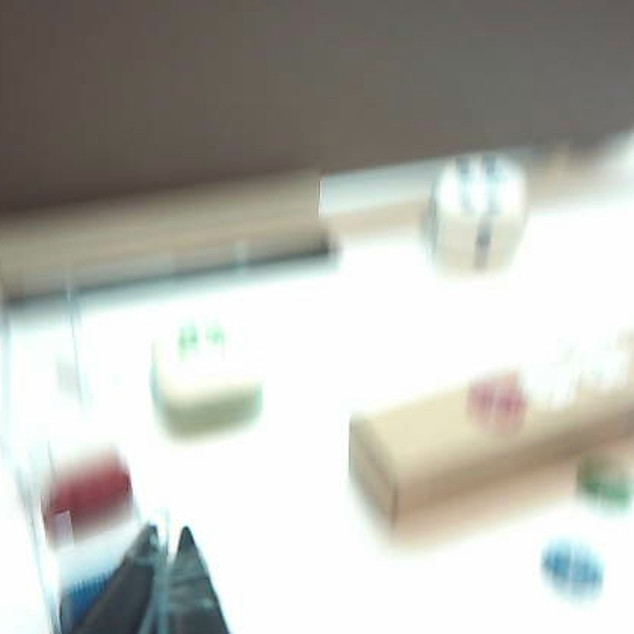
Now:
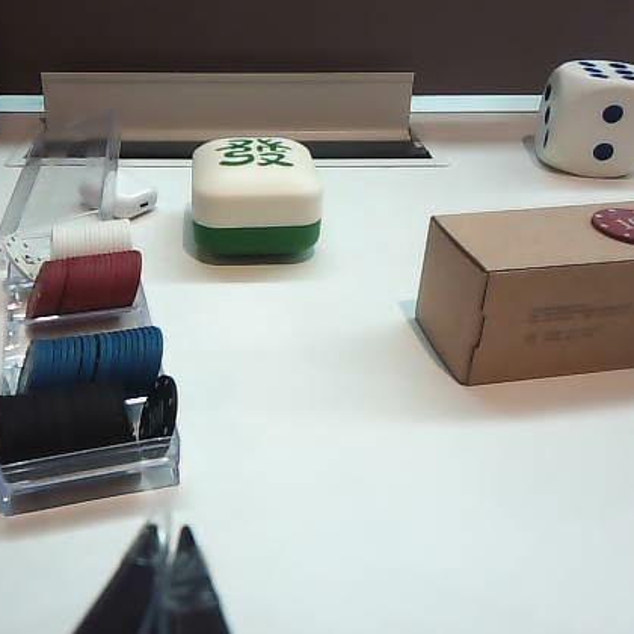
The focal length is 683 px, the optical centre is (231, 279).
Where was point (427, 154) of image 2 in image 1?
[341, 254]
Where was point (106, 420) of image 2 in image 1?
out of view
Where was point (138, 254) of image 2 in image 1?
[126, 471]
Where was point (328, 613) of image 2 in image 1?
out of view
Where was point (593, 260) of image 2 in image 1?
[469, 452]
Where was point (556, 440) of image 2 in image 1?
[458, 588]
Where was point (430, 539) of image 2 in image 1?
out of view
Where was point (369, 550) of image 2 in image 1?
out of view
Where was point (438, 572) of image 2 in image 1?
out of view
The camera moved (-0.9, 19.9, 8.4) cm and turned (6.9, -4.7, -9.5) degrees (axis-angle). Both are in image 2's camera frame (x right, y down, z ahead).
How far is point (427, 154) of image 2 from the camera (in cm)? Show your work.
In image 1: (341, 254)
Lens distortion: small
Corrected for the turn = (341, 254) rotated by (-6.9, 4.7, 9.5) degrees = (396, 360)
Disparity in y = 360 − 154 = 206 px
Pixels from centre = 360 − 279 = 81 px
Depth = (focal length × move down − pixels from centre × move ahead) ÷ disparity = (683 × 19.9 − 81 × 8.4) ÷ 206 = (13591.7 − 680.4) ÷ 206 = 12911.3 ÷ 206 = 62.7 cm
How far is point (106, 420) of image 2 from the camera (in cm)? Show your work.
In image 1: out of view, so can't triangulate
Depth by eye ≈ 28.0 cm
